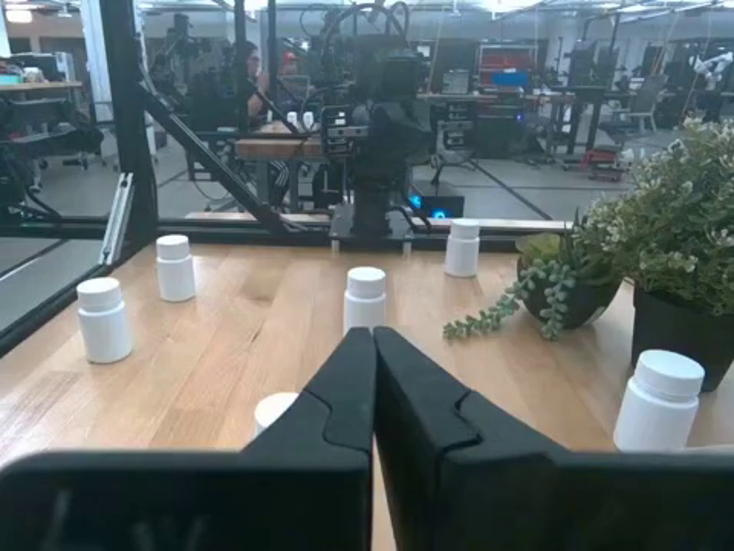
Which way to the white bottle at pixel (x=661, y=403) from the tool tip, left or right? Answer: Right
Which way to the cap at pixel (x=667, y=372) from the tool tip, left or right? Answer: Right
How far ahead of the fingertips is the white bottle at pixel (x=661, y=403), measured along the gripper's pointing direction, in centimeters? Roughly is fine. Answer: 17 centimeters
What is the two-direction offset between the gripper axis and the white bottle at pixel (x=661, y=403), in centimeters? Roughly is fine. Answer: Right 21 centimeters, then down 13 centimeters
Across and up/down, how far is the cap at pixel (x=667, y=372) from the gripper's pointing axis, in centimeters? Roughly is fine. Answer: Right 21 centimeters, then down 11 centimeters
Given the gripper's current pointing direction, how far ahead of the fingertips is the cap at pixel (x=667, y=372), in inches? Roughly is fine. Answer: 7 inches
